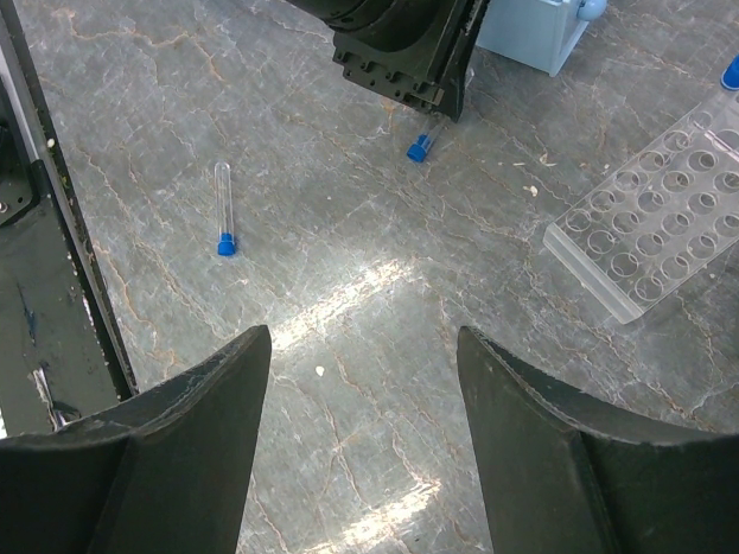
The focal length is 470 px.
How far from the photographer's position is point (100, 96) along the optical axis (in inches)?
18.48

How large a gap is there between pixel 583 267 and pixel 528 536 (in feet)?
0.752

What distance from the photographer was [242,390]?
117 millimetres

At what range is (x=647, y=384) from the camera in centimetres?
28.7

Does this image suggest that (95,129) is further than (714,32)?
Yes

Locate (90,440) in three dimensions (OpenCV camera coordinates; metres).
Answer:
(-0.039, 0.023, 0.064)

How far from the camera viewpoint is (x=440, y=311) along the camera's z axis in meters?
0.331

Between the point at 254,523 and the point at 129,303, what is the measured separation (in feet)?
0.699

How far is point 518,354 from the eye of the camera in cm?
31.2

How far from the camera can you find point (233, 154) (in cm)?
40.8

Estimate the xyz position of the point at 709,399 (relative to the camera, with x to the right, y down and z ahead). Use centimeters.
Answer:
(20.5, 7.4, 27.7)

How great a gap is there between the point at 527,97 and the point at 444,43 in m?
0.121

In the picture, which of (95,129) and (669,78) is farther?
(95,129)

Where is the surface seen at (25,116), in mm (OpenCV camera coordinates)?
(-370, -172, 494)

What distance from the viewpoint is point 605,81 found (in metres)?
0.334

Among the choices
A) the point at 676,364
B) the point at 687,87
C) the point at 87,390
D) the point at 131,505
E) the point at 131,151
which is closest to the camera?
the point at 131,505

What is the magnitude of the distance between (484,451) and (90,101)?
0.525m

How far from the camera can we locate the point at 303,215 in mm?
377

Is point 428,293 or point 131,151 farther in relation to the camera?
point 131,151

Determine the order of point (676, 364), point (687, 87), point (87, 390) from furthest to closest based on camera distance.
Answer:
point (87, 390)
point (687, 87)
point (676, 364)

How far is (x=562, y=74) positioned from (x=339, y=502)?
0.351 m

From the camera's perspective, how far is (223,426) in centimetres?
10.1

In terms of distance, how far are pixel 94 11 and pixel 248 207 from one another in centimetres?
32.2
